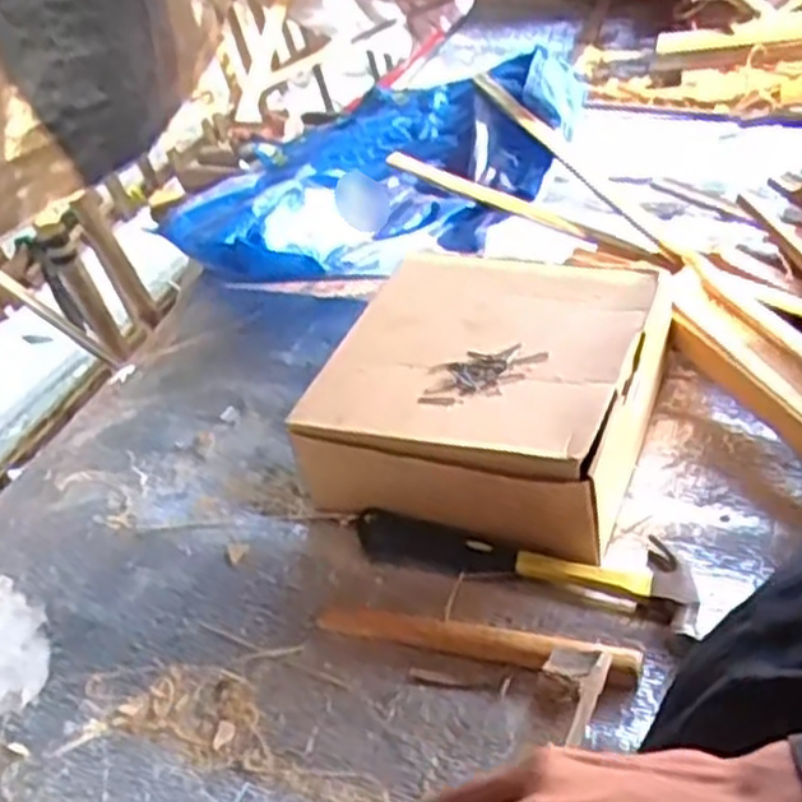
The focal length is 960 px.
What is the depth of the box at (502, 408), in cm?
82.7
